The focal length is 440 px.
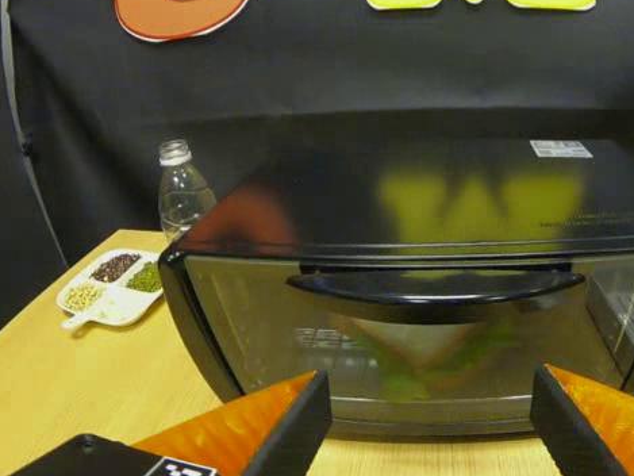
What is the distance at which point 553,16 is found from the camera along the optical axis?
42.8 centimetres

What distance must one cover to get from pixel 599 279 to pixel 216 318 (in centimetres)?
20.2

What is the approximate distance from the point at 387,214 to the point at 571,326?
0.389ft

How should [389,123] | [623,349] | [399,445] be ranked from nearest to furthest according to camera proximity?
1. [623,349]
2. [399,445]
3. [389,123]

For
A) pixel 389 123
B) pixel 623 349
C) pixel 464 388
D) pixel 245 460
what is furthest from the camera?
pixel 389 123

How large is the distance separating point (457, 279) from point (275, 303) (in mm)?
96

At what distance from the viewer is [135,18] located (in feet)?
1.84

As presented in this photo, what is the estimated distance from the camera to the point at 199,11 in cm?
54.1

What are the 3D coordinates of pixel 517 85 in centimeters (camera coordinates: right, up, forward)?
(25.2, 22.5, 48.1)

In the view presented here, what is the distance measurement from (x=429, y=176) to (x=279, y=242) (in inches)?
4.59

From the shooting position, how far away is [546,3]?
16.58 inches

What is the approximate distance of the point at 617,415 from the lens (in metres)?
0.09

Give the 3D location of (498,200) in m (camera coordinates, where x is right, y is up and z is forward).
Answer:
(0.099, 0.023, 0.222)

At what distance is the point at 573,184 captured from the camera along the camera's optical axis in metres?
0.22

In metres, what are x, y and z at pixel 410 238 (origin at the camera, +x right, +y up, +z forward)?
(0.044, -0.001, 0.200)

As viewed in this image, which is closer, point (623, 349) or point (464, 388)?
point (623, 349)

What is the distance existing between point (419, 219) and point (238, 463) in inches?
6.33

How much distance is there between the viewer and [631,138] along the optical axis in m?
0.47

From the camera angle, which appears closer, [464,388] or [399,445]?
[464,388]

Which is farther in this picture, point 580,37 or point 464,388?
point 580,37

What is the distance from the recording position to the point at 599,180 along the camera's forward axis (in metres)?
0.22

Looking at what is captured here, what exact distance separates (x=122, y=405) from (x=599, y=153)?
18.69 inches

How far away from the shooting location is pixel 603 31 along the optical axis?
1.355ft
